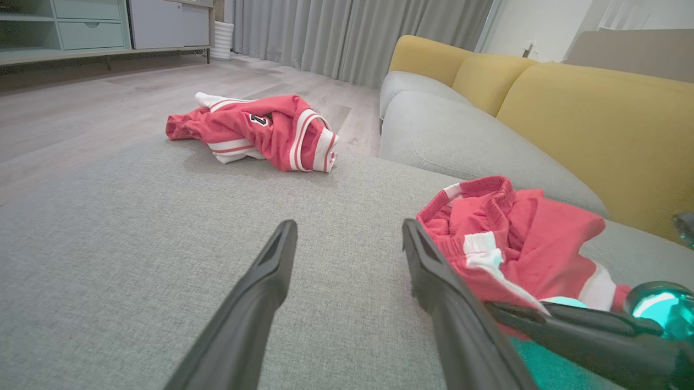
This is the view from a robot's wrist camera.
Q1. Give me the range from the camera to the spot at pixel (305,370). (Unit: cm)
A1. Approx. 16.0cm.

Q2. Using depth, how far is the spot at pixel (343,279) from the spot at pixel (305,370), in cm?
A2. Approx. 7.3cm.

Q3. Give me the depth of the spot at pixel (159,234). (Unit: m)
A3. Approx. 0.221m.

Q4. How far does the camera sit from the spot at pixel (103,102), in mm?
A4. Approx. 1343mm.

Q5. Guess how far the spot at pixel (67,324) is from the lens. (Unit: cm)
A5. Approx. 15.3cm.

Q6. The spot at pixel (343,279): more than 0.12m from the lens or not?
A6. Yes.

